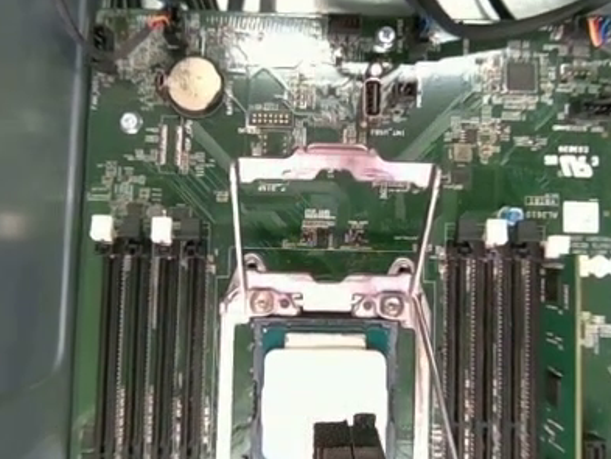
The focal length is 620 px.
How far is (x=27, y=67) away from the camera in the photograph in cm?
18.4

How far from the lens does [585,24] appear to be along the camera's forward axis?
21.7cm

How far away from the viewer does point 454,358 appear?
224 millimetres

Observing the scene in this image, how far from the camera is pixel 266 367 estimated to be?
0.714 feet

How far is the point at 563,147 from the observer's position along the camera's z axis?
230mm

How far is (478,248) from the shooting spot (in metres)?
0.221

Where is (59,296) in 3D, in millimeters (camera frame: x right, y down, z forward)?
(-86, 23, 217)

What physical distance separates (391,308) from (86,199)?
0.387ft

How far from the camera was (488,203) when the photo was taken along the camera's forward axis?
0.750ft

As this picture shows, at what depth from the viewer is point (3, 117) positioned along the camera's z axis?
6.75 inches

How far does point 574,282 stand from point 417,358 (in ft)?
0.199

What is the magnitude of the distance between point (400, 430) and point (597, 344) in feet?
0.260

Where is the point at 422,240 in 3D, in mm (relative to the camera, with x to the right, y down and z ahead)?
(43, 4, 226)

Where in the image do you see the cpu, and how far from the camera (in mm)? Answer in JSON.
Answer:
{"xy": [319, 381], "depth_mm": 218}

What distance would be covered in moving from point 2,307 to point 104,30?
0.346 ft
